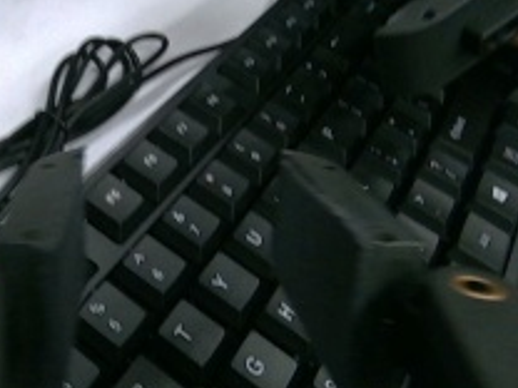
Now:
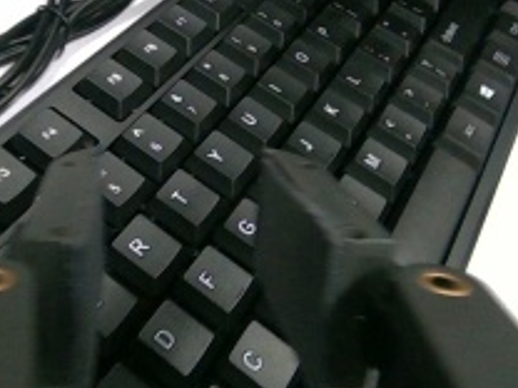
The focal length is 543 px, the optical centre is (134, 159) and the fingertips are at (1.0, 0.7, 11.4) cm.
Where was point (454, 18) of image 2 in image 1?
[461, 112]
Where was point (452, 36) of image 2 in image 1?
[459, 131]
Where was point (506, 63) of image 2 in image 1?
[517, 161]
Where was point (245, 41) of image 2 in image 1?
[248, 147]
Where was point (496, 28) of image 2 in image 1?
[505, 121]
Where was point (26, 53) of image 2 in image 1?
[25, 160]
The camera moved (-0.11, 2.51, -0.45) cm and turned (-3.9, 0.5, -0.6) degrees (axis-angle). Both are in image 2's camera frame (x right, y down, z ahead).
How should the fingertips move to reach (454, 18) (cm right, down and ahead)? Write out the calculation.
In image 1: (461, 112)
Lens distortion: small
With the camera's turn undone = (461, 112) rotated by (3.9, -0.5, 0.6) degrees = (458, 78)
Parallax in y = 78 − 18 = 60 px
Pixels from centre = 78 − 159 = -81 px
Depth = (focal length × move down − pixels from centre × move ahead) / parallax = (543 × 2.51 − (-81) × (-0.45)) / 60 = (1362.93 − 36.45) / 60 = 1326.48 / 60 = 22.1 cm
Right of the camera ≈ 13.2 cm
Down from the camera ≈ -5.8 cm
From the fingertips = (right, down, depth) − fingertips = (13.2, -5.8, 22.1) − (1.0, 0.7, 11.4) = (12.2, -6.5, 10.7) cm
If I closed now, would that point be between the fingertips? no
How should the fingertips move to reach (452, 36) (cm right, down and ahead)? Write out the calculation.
In image 1: (459, 131)
Lens distortion: small
With the camera's turn undone = (459, 131) rotated by (3.9, -0.5, 0.6) degrees = (455, 97)
Parallax in y = 97 − 36 = 61 px
Pixels from centre = 97 − 159 = -62 px
Depth = (focal length × move down − pixels from centre × move ahead) / parallax = (543 × 2.51 − (-62) × (-0.45)) / 61 = (1362.93 − 27.9) / 61 = 1335.03 / 61 = 21.9 cm
Right of the camera = (x − centre x) × depth / focal length = (452 − 134) × 21.9 / 543 = 12.8 cm
Down from the camera = (y − centre y) × depth / focal length = (36 − 159) × 21.9 / 543 = -5.0 cm
From the fingertips = (right, down, depth) − fingertips = (12.8, -5.0, 21.9) − (1.0, 0.7, 11.4) = (11.8, -5.7, 10.5) cm
If I closed now, would that point be between the fingertips? no
